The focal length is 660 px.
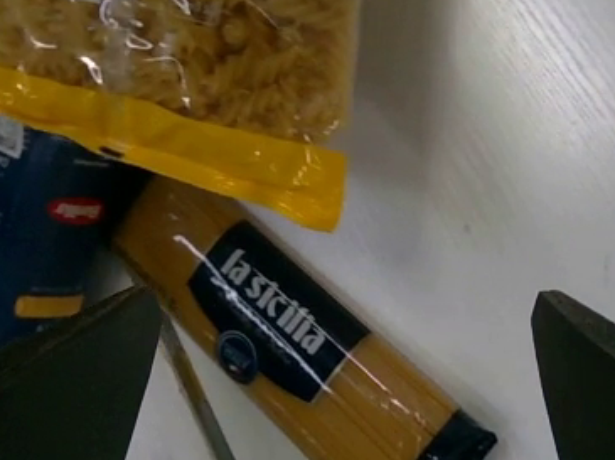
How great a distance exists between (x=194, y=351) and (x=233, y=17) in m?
0.233

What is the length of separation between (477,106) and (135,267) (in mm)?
227

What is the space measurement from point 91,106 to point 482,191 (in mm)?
189

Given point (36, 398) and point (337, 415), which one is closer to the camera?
point (36, 398)

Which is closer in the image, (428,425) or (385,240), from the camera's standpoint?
(428,425)

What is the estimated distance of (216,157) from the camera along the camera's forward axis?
10.24 inches

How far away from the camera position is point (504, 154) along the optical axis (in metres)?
0.329

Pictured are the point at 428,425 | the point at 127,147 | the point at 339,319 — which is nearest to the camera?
the point at 127,147

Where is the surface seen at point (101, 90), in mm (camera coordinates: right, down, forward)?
(-79, -54, 263)

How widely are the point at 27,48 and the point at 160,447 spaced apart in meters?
0.264

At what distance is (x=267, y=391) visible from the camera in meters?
0.368

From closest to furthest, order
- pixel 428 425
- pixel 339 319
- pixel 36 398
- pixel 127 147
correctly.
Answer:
pixel 36 398, pixel 127 147, pixel 428 425, pixel 339 319

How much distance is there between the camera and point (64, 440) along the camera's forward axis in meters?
0.111

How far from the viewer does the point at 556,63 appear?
31.6 centimetres

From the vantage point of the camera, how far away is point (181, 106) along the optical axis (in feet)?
0.849

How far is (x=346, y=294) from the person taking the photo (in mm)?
371

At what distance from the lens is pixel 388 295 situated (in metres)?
0.359

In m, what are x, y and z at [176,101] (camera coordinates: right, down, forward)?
(-0.050, -0.049, 0.259)

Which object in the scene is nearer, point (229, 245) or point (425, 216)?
point (425, 216)

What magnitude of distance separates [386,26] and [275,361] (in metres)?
0.194

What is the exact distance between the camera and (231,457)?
41.0cm

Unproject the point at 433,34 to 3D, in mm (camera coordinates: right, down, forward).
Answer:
(68, -105, 348)

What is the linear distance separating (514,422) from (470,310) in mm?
59
